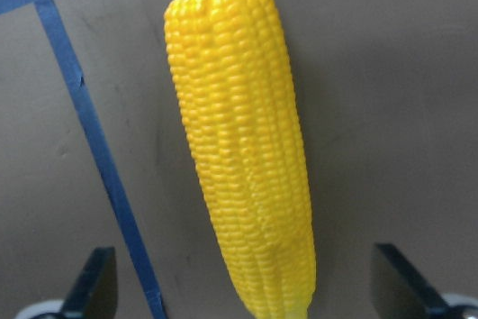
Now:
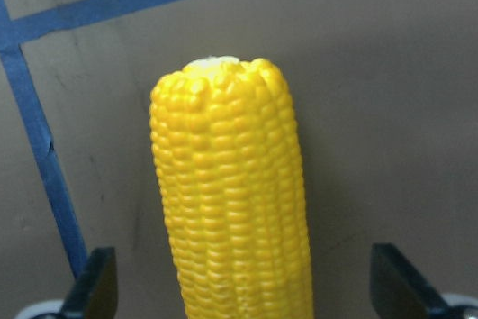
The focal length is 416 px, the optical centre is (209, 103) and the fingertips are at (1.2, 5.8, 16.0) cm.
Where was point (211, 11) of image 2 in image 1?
out of view
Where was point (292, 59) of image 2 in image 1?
out of view
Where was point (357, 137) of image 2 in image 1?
[337, 47]
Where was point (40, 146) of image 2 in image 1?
[73, 81]
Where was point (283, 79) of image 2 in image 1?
out of view
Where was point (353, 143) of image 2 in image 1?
[334, 53]
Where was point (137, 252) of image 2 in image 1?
[159, 167]
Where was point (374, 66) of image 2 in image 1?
out of view
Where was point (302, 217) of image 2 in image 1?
[293, 107]
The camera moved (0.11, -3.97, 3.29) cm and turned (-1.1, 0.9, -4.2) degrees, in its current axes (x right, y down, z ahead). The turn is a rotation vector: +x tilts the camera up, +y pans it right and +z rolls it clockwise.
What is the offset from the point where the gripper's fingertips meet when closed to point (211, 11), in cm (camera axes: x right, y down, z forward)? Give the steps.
Same point in image 1: out of view, so can't triangulate
Depth by eye ≈ 16.5 cm
Right of the camera = (x - centre x) × depth / focal length = (211 - 209) × 16.5 / 416 = 0.1 cm
Down from the camera = (y - centre y) × depth / focal length = (11 - 103) × 16.5 / 416 = -3.6 cm
From the fingertips = (right, down, depth) - fingertips = (0.1, -3.6, 16.5) - (1.2, 5.8, 16.0) = (-1.1, -9.4, 0.5) cm
Between the fingers? no
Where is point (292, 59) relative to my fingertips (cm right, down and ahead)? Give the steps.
Same point in image 1: out of view, so can't triangulate
Depth by eye ≈ 16.6 cm
Right of the camera = (x - centre x) × depth / focal length = (292 - 209) × 16.6 / 416 = 3.3 cm
Down from the camera = (y - centre y) × depth / focal length = (59 - 103) × 16.6 / 416 = -1.8 cm
From the fingertips = (right, down, depth) - fingertips = (3.3, -1.8, 16.6) - (1.2, 5.8, 16.0) = (2.1, -7.6, 0.6) cm
Between the fingers? no
